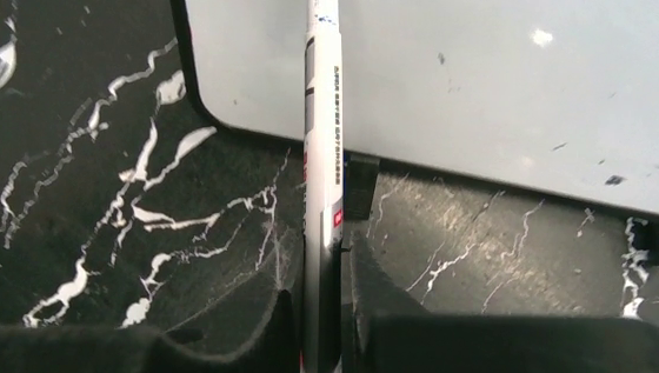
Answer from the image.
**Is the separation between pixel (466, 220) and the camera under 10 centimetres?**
nope

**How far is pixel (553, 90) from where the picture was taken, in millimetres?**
about 177 millimetres

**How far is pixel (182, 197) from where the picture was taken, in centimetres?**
about 25.2 centimetres

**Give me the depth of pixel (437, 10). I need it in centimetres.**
about 16.3 centimetres

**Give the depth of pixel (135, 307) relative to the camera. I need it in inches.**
about 9.8 inches

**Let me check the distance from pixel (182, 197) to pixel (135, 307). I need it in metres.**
about 0.058 metres

